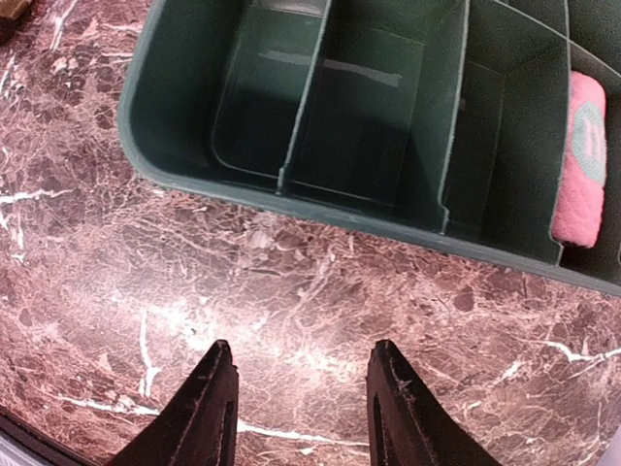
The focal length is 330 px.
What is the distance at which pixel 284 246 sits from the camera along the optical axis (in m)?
0.192

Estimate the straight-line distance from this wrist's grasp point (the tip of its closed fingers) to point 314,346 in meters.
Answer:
0.124

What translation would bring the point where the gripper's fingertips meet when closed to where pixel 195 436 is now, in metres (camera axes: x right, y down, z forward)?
(-0.018, 0.003, -0.034)

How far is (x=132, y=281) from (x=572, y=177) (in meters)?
0.260

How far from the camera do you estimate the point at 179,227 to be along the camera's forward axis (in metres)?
0.192

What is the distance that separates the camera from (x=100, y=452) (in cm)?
21.5

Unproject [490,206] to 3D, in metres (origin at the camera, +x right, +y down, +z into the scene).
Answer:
(0.115, -0.017, 0.180)

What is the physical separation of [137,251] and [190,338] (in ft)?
0.213

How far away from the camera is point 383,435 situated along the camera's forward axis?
65 mm

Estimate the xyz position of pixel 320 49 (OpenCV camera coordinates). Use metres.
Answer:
(0.009, -0.080, 0.130)

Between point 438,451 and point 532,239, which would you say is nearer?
point 438,451

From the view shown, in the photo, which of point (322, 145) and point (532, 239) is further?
point (322, 145)

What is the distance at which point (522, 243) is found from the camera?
143 mm

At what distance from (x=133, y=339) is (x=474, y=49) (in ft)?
0.939

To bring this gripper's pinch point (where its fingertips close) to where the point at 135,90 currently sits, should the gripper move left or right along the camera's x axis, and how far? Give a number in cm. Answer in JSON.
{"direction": "left", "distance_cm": 6.1}

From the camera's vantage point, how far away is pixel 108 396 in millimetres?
207

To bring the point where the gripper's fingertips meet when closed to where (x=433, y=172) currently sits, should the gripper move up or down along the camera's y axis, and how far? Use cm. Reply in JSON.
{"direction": "up", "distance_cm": 5.6}

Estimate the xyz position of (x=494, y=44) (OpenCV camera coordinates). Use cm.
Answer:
(10.8, -10.6, 14.4)

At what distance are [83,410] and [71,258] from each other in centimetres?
13.2

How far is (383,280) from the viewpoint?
0.193 meters

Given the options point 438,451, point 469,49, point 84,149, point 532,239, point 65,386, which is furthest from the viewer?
point 65,386

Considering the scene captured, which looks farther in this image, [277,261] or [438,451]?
[277,261]

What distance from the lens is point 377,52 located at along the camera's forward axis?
0.177m

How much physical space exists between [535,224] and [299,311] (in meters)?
0.140

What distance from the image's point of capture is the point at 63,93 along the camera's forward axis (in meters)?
0.183

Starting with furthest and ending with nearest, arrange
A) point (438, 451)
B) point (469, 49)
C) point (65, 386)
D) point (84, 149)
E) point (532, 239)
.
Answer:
point (65, 386) > point (84, 149) > point (469, 49) > point (532, 239) > point (438, 451)

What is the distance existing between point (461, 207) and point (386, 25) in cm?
11.9
